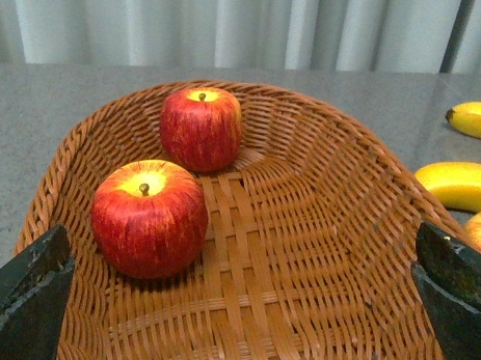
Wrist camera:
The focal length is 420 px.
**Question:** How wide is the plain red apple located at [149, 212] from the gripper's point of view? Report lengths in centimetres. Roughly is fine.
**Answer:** around 7 cm

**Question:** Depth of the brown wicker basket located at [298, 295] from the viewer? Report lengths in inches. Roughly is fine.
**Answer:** around 10 in

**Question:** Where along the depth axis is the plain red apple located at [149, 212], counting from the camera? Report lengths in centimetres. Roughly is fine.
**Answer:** around 23 cm

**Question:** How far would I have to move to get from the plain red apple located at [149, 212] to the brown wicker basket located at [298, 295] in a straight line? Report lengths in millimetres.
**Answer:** around 107 mm

